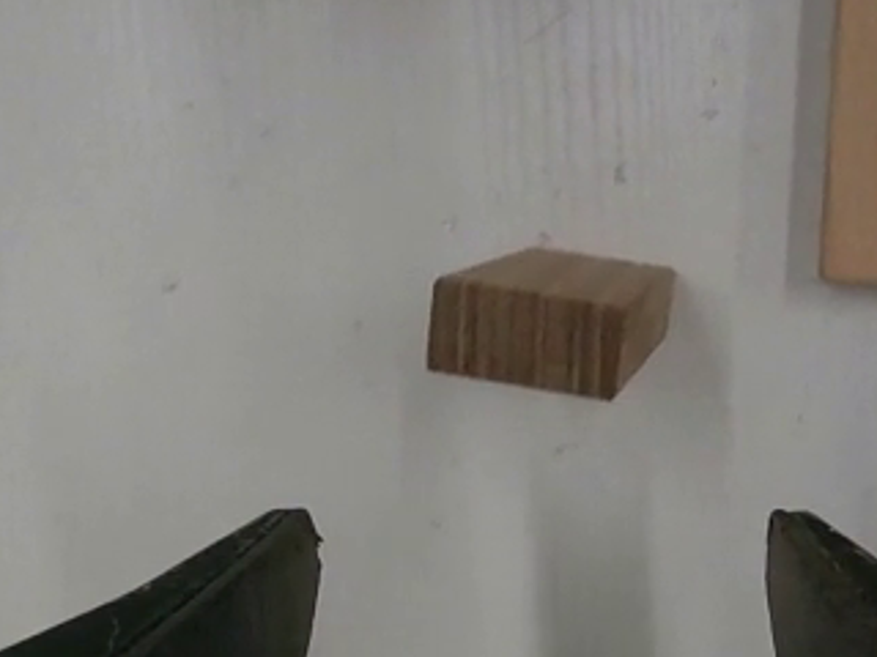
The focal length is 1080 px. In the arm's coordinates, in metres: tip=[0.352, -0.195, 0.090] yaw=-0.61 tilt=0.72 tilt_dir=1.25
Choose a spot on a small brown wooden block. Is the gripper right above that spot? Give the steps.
Small brown wooden block: at (552, 321)
Going straight down, the gripper lands at: (635, 428)
Offset right in the image ≈ -0.001 m
Offset up in the image ≈ 0.028 m
Image right, in the arm's axes = (cos(yaw), sin(yaw)) = (cos(-0.61), sin(-0.61)) = (0.820, -0.573)
Image up, in the arm's axes = (-sin(yaw), cos(yaw)) = (0.573, 0.820)
Move = offset right × image right + offset up × image up = -0.001 × (0.820, -0.573) + 0.028 × (0.573, 0.820) = (0.015, 0.024) m
New position = tip + move = (0.352, -0.195) + (0.015, 0.024) = (0.367, -0.171) m
Distance to move = √(0.015² + 0.024²) = 0.028 m
Lined up (within 0.02 m)? 0.028 ≥ 0.02, so no
